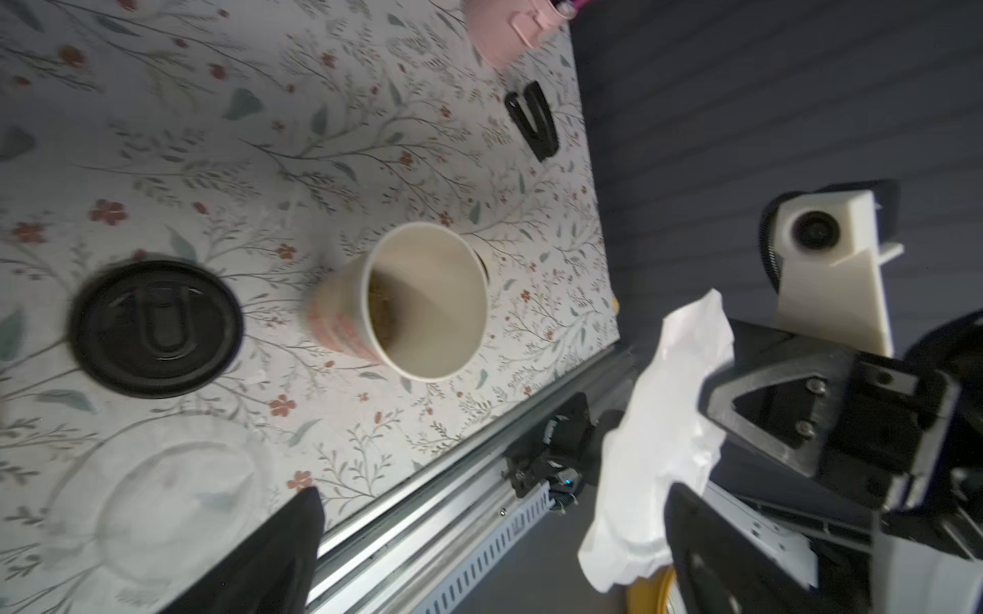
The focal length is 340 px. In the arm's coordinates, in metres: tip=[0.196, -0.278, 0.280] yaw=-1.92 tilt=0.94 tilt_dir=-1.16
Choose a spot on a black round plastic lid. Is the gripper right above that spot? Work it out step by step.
Black round plastic lid: pixel (155, 323)
Where the gripper would land: (265, 403)
Gap right in the image ≈ -0.070 m
Gap up in the image ≈ 0.058 m
Image right, in the arm's axes = (cos(yaw), sin(yaw)) = (cos(-1.92), sin(-1.92)) = (-0.342, -0.940)
Image up, in the arm's axes = (-sin(yaw), cos(yaw)) = (0.940, -0.342)
Move = gap right * image right + gap up * image up = -0.070 * (-0.342, -0.940) + 0.058 * (0.940, -0.342) = (0.078, 0.046) m
New position = tip + move = (0.196, -0.278) + (0.078, 0.046) = (0.274, -0.232) m
Distance to move = sqrt(0.078^2 + 0.046^2) = 0.091 m
Lined up (within 0.02 m)? 0.091 >= 0.02, so no
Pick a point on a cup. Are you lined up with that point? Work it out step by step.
Cup: pixel (421, 269)
Where the gripper would land: (265, 403)
Gap right in the image ≈ 0.066 m
Gap up in the image ≈ 0.094 m
Image right, in the arm's axes = (cos(yaw), sin(yaw)) = (cos(-1.92), sin(-1.92)) = (-0.342, -0.940)
Image up, in the arm's axes = (-sin(yaw), cos(yaw)) = (0.940, -0.342)
Move = gap right * image right + gap up * image up = 0.066 * (-0.342, -0.940) + 0.094 * (0.940, -0.342) = (0.066, -0.094) m
New position = tip + move = (0.196, -0.278) + (0.066, -0.094) = (0.262, -0.372) m
Distance to move = sqrt(0.066^2 + (-0.094)^2) = 0.115 m
Lined up (within 0.02 m)? 0.115 >= 0.02, so no
